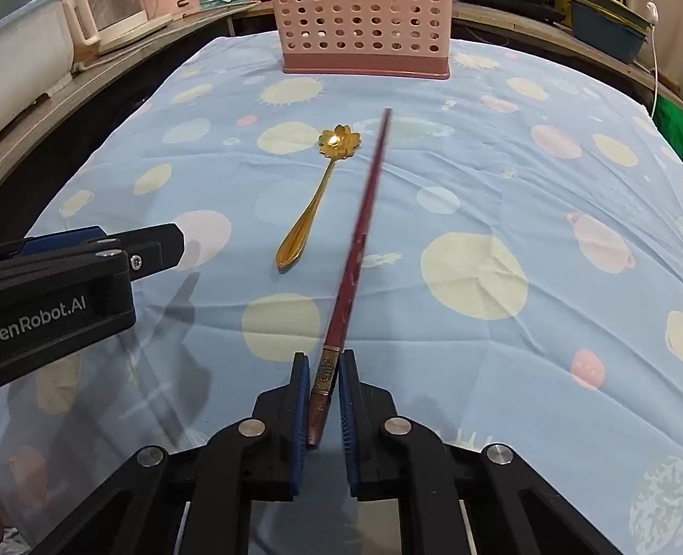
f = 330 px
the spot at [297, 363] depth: 111 millimetres.
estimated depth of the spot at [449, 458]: 64 millimetres.
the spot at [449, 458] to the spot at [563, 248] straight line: 143 millimetres.
